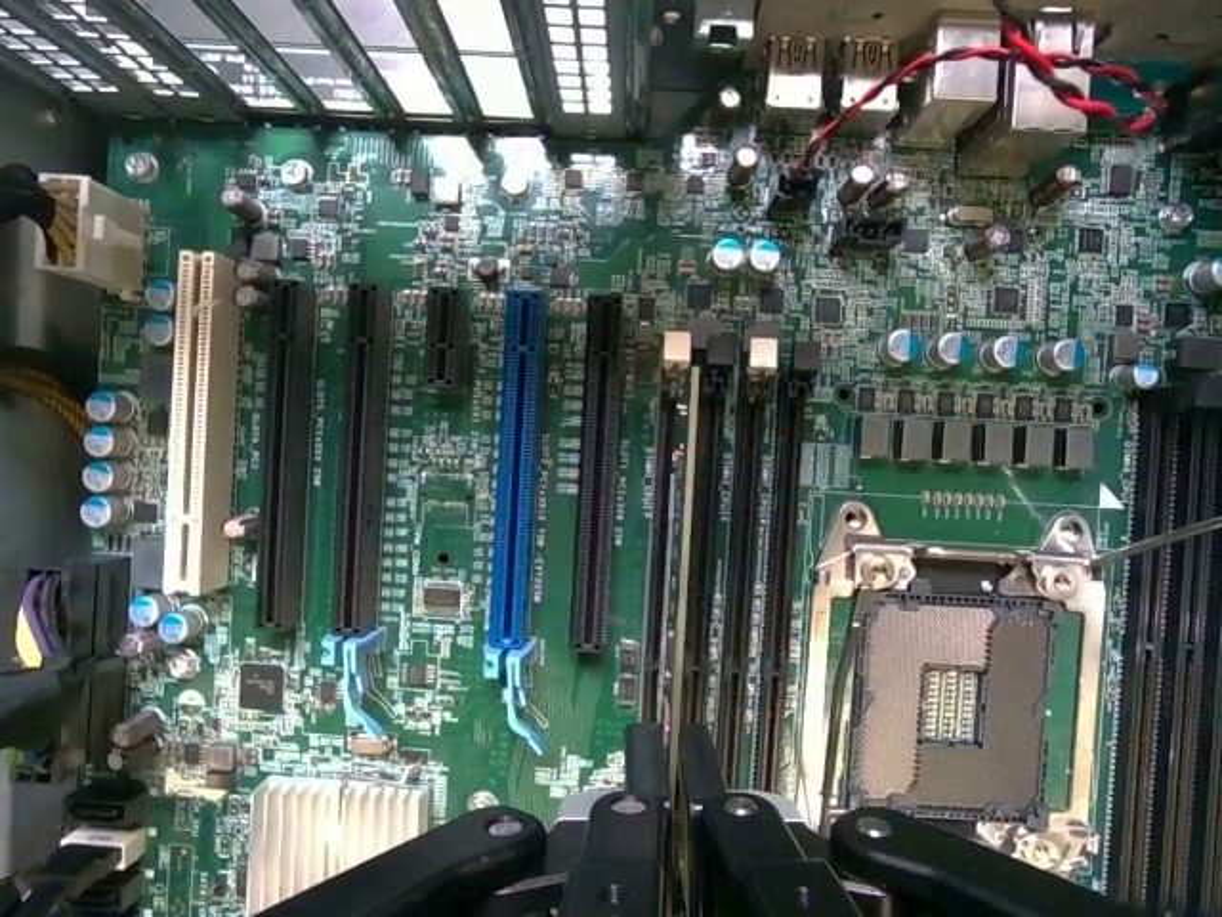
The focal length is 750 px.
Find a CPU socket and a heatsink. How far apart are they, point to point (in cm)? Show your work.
CPU socket: pixel (949, 690), depth ≈ 19.5 cm
Heatsink: pixel (335, 831), depth ≈ 19.5 cm
Gap across the image ≈ 16.5 cm
Depth gap = 19.5 − 19.5 = 0.0 cm
Distance = √(gap across the image² + depth gap²) = √(16.5² + 0.0²) = 16.5 cm
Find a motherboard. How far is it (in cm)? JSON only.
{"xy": [442, 554], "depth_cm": 19.9}
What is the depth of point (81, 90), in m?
0.185
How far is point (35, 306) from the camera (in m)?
0.188
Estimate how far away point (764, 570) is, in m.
0.196
